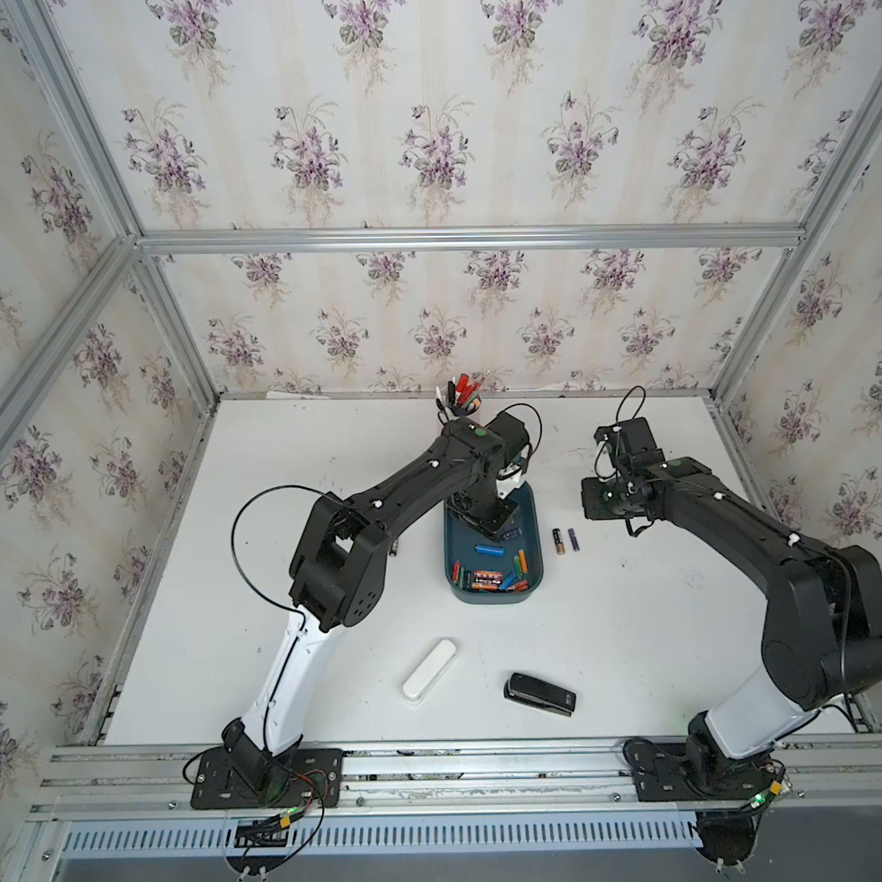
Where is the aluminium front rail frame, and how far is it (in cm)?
(858, 807), 75.9 cm
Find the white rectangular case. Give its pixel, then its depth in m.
(439, 657), 0.827 m
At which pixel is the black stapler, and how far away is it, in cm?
(520, 687), 79.7 cm
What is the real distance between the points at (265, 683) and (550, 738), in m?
0.423
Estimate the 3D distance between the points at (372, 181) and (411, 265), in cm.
16.9
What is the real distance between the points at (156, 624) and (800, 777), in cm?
101.3
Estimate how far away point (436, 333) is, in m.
1.158
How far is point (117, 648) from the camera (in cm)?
90.9
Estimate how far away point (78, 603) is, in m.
0.834
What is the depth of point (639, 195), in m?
0.939
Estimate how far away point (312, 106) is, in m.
0.828
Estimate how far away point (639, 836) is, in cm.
71.2
